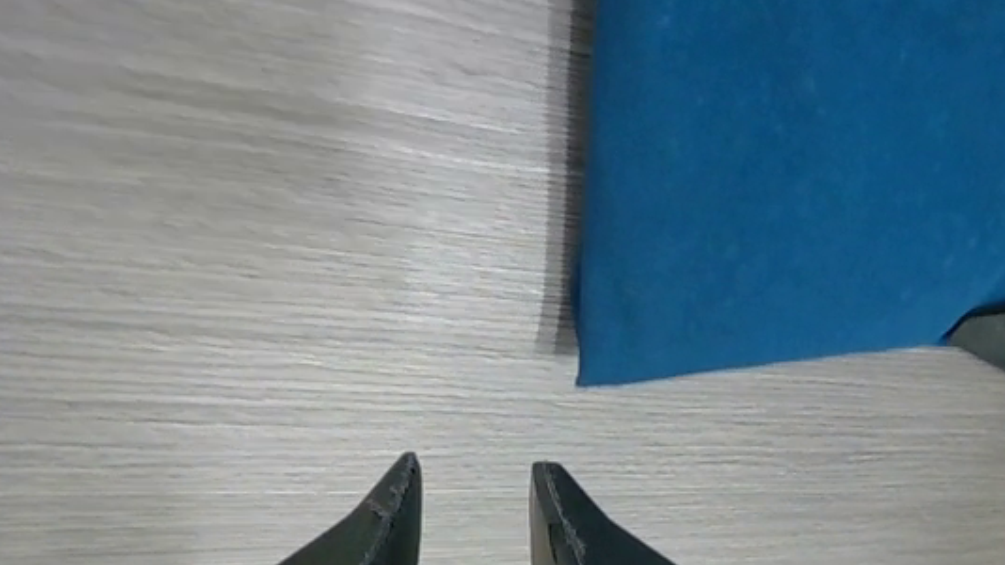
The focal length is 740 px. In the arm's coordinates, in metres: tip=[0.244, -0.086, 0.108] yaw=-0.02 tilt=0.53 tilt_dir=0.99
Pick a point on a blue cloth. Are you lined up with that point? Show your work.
Blue cloth: pixel (844, 136)
Where the gripper would land: (389, 313)
Error right in the picture ≈ 0.151 m
Error up in the picture ≈ 0.051 m
Picture right, in the arm's axes = (cos(yaw), sin(yaw)) = (cos(-0.02), sin(-0.02)) = (1.000, -0.020)
Picture up, in the arm's axes = (-sin(yaw), cos(yaw)) = (0.020, 1.000)
Move = error right × picture right + error up × picture up = 0.151 × (1.000, -0.020) + 0.051 × (0.020, 1.000) = (0.152, 0.048) m
Target = tip + move = (0.244, -0.086) + (0.152, 0.048) = (0.396, -0.038) m
Length of the move = √(0.152² + 0.048²) = 0.159 m
Lined up (within 0.02 m)? 0.159 ≥ 0.02, so no
